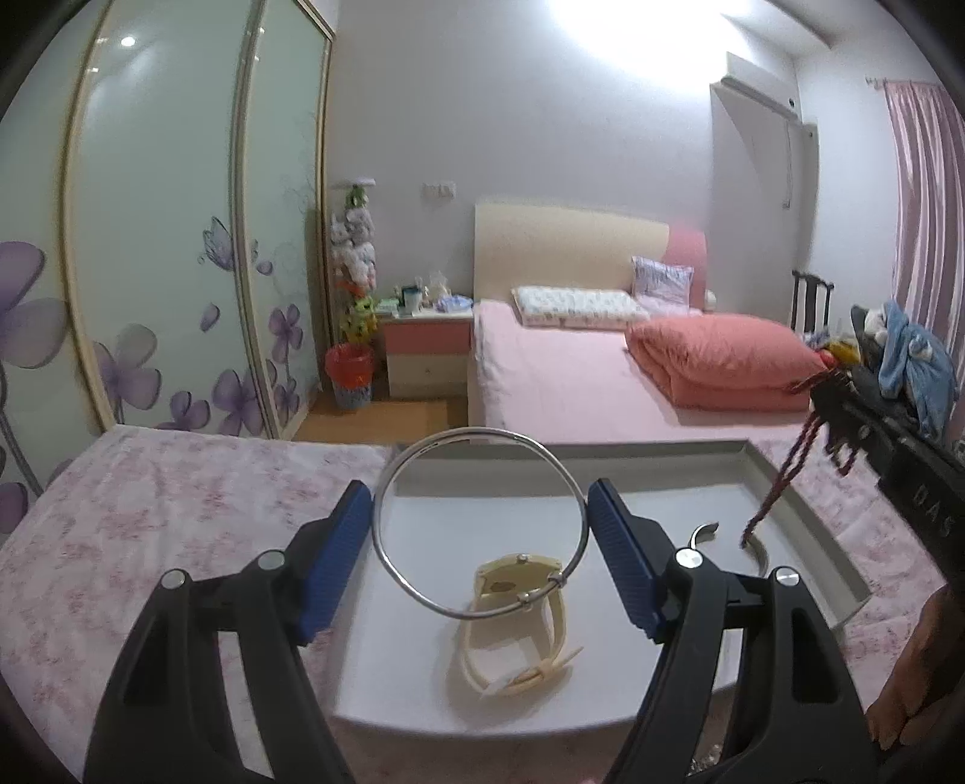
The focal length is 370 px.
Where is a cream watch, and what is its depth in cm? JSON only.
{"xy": [507, 578], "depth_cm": 17.3}
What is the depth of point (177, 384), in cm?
82.6
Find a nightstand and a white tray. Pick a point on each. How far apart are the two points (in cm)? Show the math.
Nightstand: at (427, 347), depth ≈ 184.7 cm
White tray: at (464, 507), depth ≈ 26.3 cm
Gap in the image plane ≈ 41.1 cm
Depth gap = 184.7 − 26.3 = 158.4 cm
Distance = √(gap in the image plane² + depth gap²) = √(41.1² + 158.4²) = 163.6 cm
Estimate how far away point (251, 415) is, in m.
1.285
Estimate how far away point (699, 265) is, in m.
1.945
